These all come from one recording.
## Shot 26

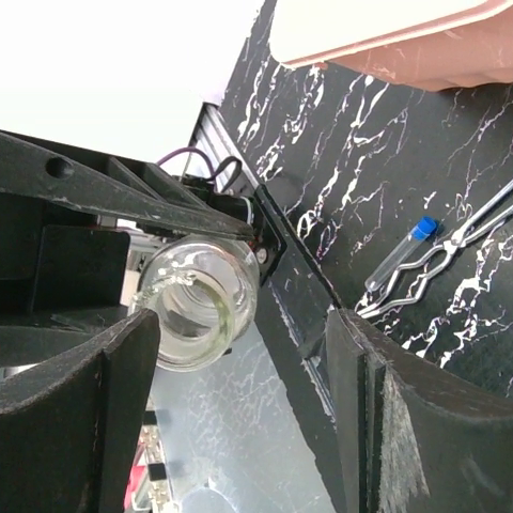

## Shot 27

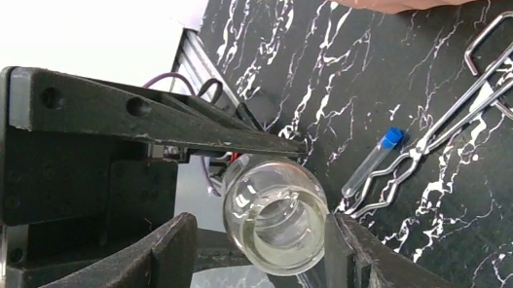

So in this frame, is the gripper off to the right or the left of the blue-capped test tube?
left
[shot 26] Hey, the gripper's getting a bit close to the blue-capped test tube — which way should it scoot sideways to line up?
right
